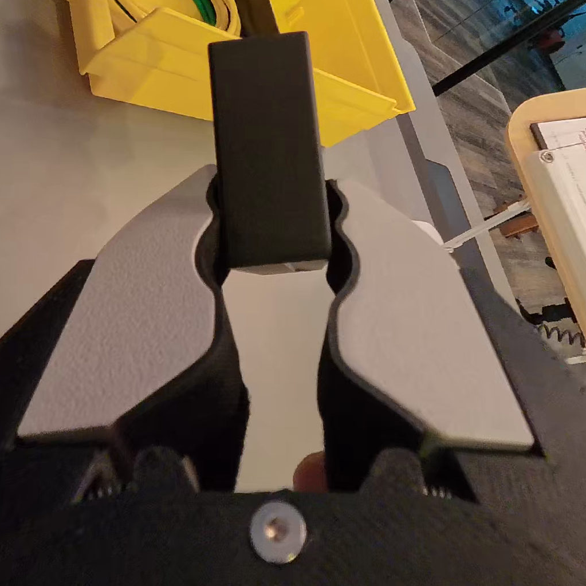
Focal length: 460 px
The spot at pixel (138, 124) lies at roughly 12.6 in from the camera.
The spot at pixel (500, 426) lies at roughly 2.7 in from the camera.
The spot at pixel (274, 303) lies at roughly 14.6 in from the camera.
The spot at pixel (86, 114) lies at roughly 11.5 in from the camera.
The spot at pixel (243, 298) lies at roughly 13.7 in from the camera.
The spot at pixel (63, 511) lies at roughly 2.1 in from the camera.
